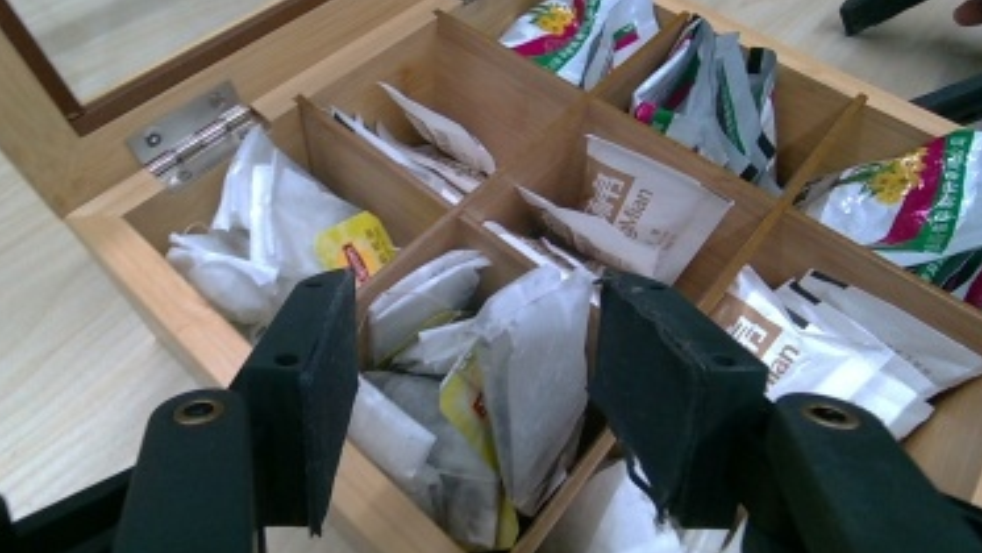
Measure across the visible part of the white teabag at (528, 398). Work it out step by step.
Actual size ≈ 5.9 cm
Opposite edges: (523, 511), (534, 269)
Apparent size = √((534 - 523)² + (511 - 269)²) = 242 px
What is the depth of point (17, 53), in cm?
14.4
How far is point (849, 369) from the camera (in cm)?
16.5
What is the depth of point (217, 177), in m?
0.182
